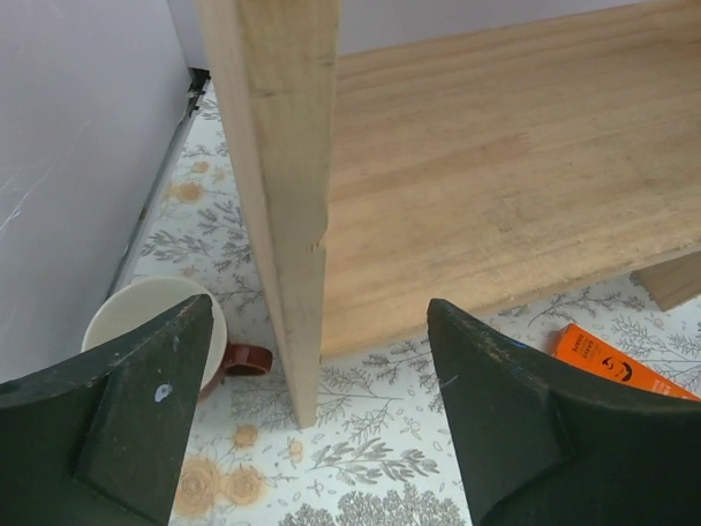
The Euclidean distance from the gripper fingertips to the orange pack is 360 mm.
